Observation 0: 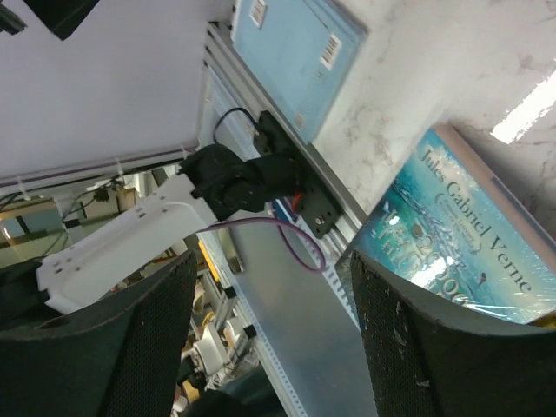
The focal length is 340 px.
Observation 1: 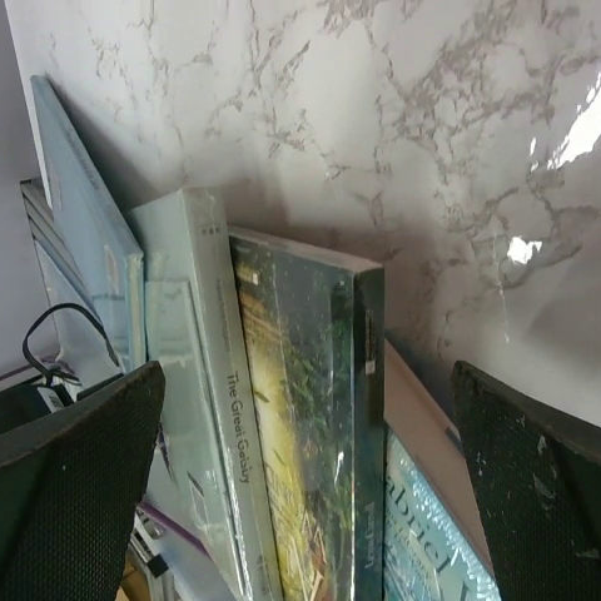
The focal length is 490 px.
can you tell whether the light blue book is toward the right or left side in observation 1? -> left
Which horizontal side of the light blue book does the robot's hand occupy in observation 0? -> left
